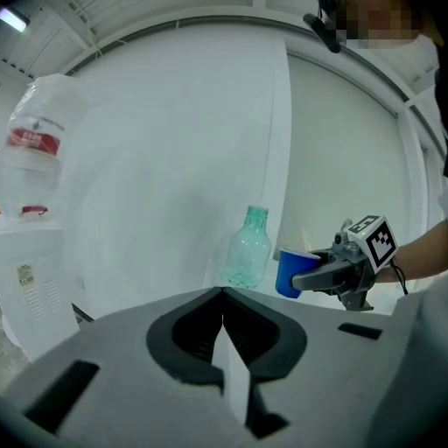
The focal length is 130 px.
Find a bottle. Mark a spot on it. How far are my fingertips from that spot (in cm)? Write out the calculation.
Where the fingertips would meet: pixel (230, 283), depth ~ 11.0 cm
Bottle: pixel (250, 245), depth ~ 36.0 cm
Forward = object depth - fingertip depth = 36.0 - 11.0 = 25.0 cm
Right of the fingertips ~ 7.5 cm
Down from the fingertips ~ 0.9 cm
Total distance = sqrt(forward**2 + right**2 + down**2) = sqrt(25.0**2 + 7.5**2 + 0.9**2) = 26.1 cm
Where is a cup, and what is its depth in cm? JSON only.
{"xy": [293, 262], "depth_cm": 18.7}
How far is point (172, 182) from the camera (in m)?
0.52
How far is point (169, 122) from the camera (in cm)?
50.9
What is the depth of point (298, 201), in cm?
62.7
